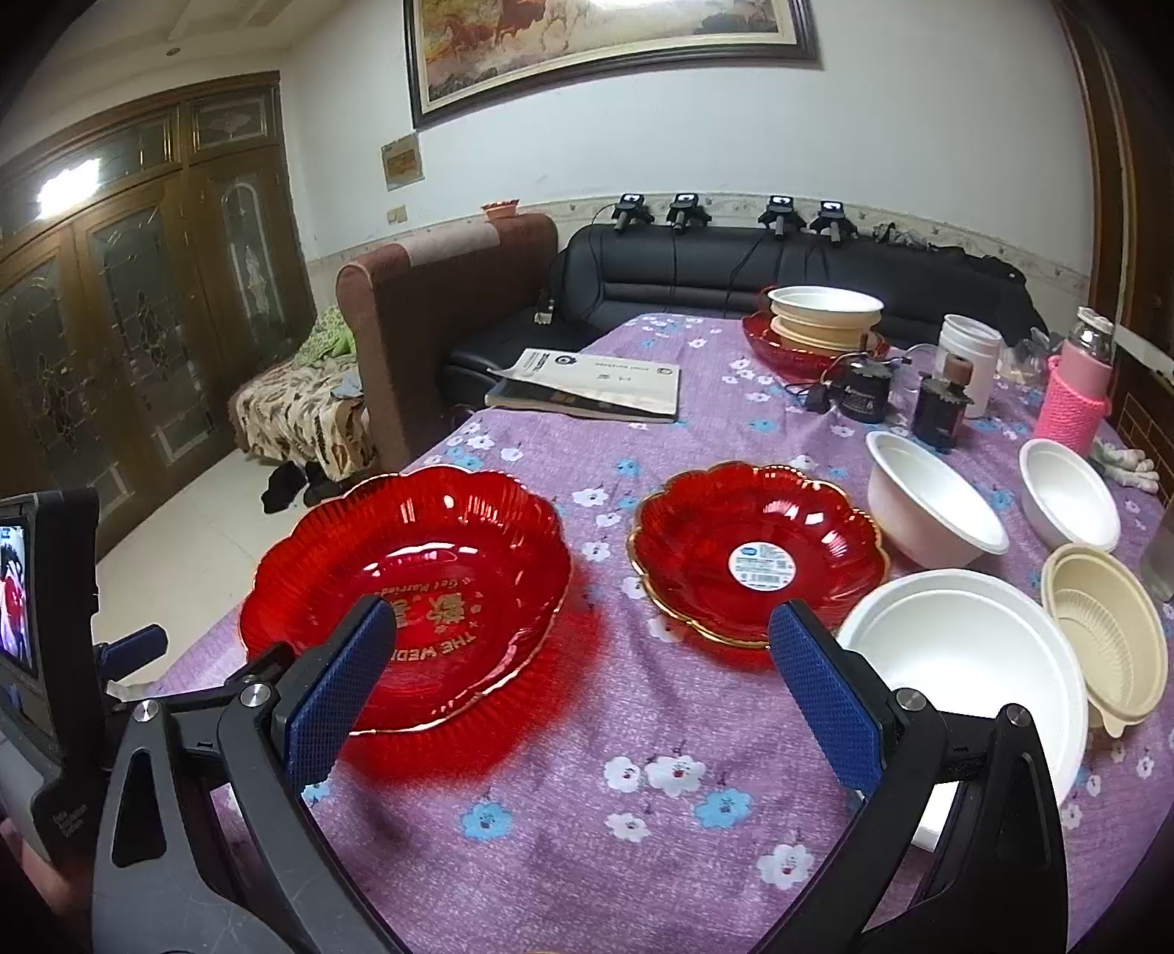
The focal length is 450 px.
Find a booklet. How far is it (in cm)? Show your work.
Location: (580, 385)
Endpoints: (501, 375), (677, 395)
Size in pixels = √((677 − 501)² + (395 − 375)²) = 177 px
True size ≈ 19.4 cm
Distance from the camera = focal length × true size / size in pixels = 450 × 19.4 / 177 = 49.3 cm
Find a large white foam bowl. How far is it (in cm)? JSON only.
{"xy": [935, 610], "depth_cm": 17.6}
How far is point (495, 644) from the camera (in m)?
0.24
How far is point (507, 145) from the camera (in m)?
1.63
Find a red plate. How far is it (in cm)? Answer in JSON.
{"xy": [792, 362], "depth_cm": 46.7}
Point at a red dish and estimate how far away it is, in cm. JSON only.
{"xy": [735, 538], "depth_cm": 29.1}
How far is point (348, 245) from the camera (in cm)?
239.6
